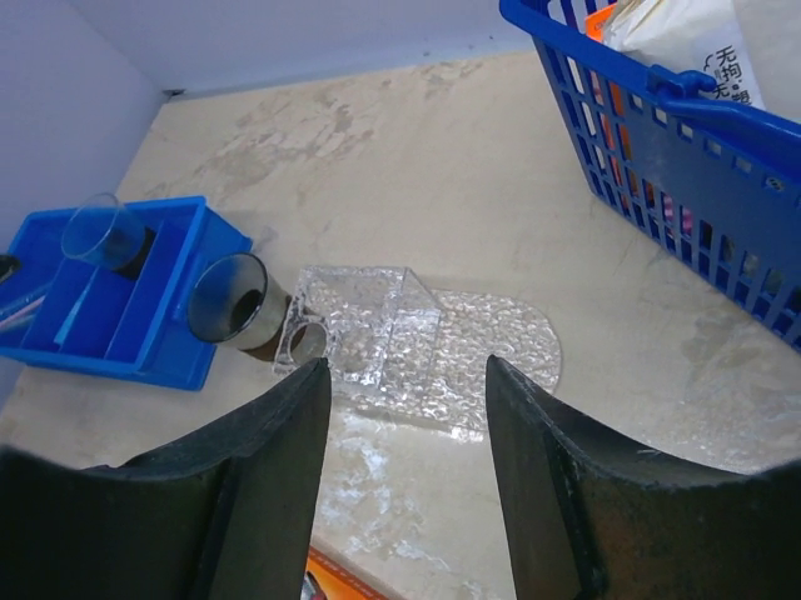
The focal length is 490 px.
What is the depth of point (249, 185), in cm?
63.6
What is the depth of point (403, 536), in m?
0.38
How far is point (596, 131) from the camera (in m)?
0.33
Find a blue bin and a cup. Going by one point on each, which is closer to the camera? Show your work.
Blue bin: pixel (702, 171), depth ≈ 25.6 cm
Cup: pixel (109, 246), depth ≈ 52.7 cm
Comparison: 25.6 < 52.7
Closer to the camera: blue bin
